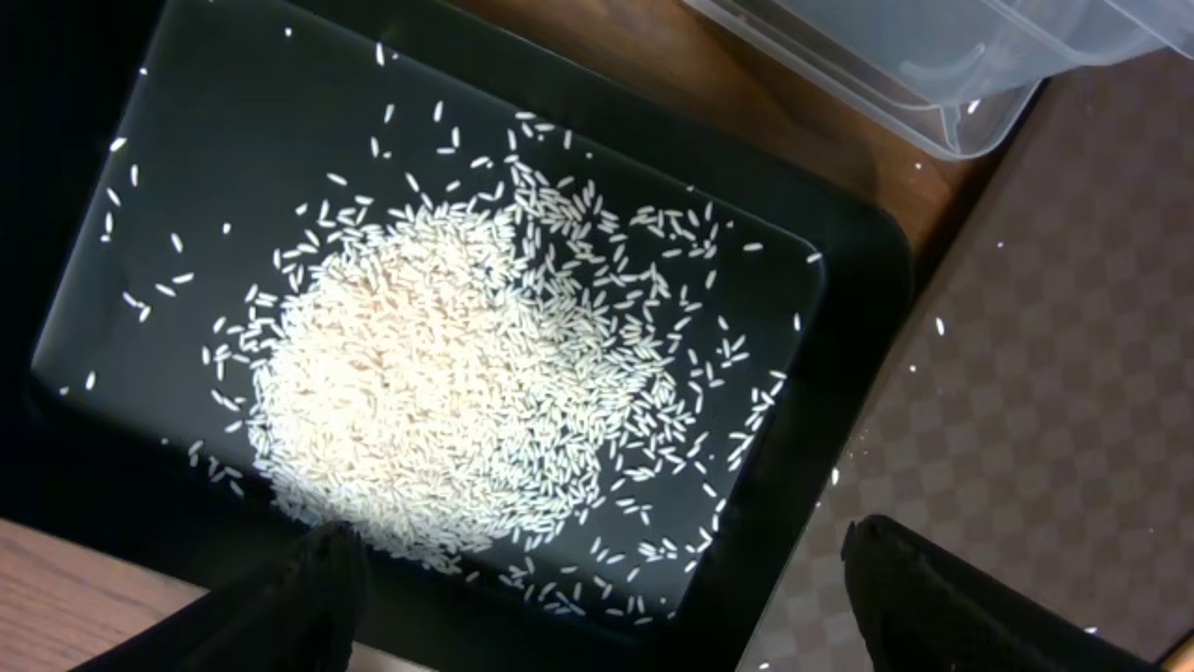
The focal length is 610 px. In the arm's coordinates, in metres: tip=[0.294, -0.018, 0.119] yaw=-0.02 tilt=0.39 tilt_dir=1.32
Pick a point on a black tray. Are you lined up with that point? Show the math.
Black tray: at (122, 504)
Where the gripper would land: (566, 403)
Offset right in the picture: about -0.147 m
Offset up in the picture: about -0.030 m
Picture right, in the arm's axes = (cos(yaw), sin(yaw)) = (cos(-0.02), sin(-0.02)) = (1.000, -0.020)
Picture up, in the arm's axes = (-sin(yaw), cos(yaw)) = (0.020, 1.000)
Move = offset right * picture right + offset up * picture up = -0.147 * (1.000, -0.020) + (-0.030) * (0.020, 1.000) = (-0.148, -0.027) m
New position = tip + move = (0.294, -0.018) + (-0.148, -0.027) = (0.146, -0.045) m
Distance to move = sqrt((-0.148)^2 + (-0.027)^2) = 0.150 m
Lined up (within 0.02 m)? 0.150 >= 0.02, so no
